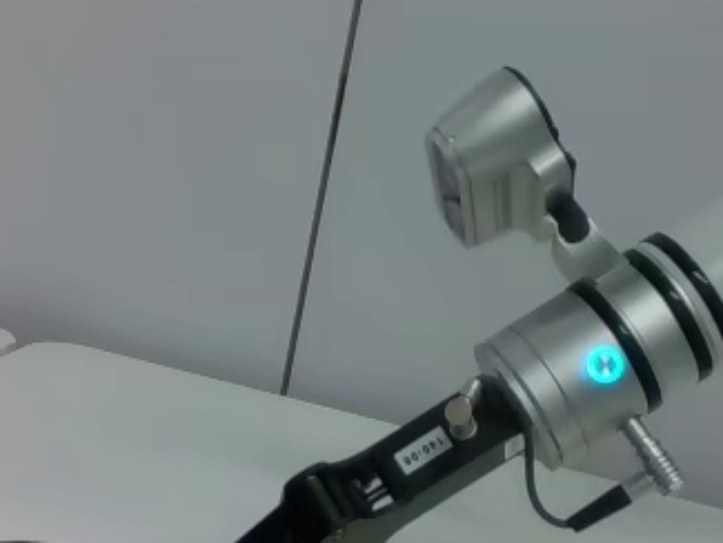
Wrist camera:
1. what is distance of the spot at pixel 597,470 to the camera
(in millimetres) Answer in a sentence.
Relative to the camera, the spot at pixel 597,470 sits at a depth of 845 millimetres.
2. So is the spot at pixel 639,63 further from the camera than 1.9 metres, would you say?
No
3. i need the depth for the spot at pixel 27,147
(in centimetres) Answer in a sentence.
The spot at pixel 27,147 is at a depth of 88.2 centimetres.
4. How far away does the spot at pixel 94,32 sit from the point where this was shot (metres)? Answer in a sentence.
The spot at pixel 94,32 appears at a camera distance of 0.863 metres.
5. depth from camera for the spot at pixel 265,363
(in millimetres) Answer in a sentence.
In camera coordinates, the spot at pixel 265,363 has a depth of 880 millimetres.
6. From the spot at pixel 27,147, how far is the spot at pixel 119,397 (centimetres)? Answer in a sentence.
The spot at pixel 27,147 and the spot at pixel 119,397 sit about 19.7 centimetres from each other.
